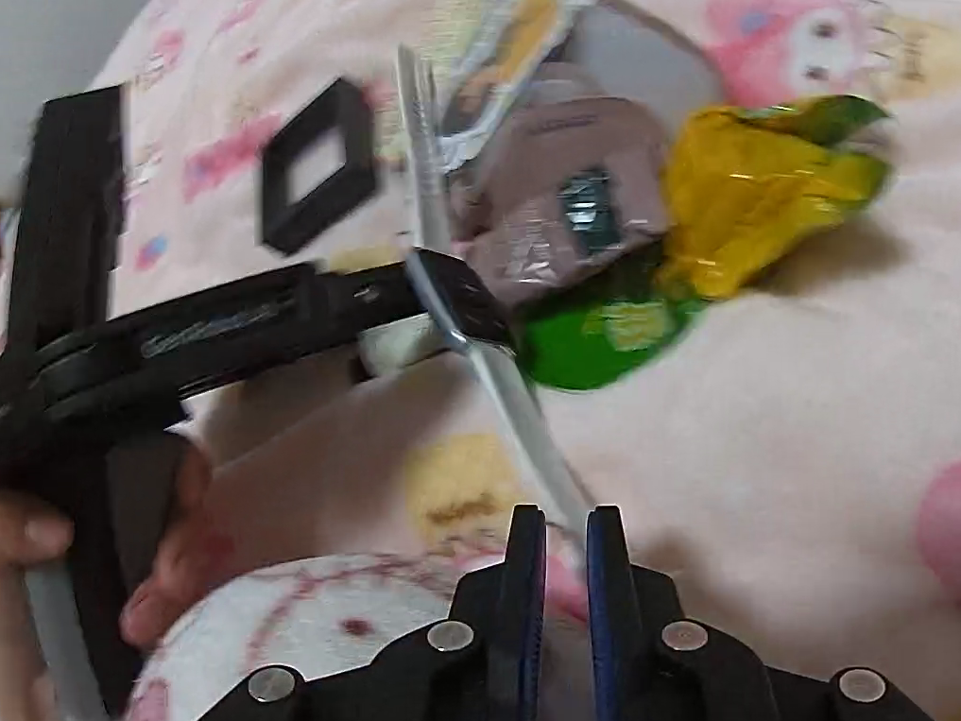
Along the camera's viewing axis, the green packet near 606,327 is 17.6 cm out.
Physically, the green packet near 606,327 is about 5.6 cm in length.
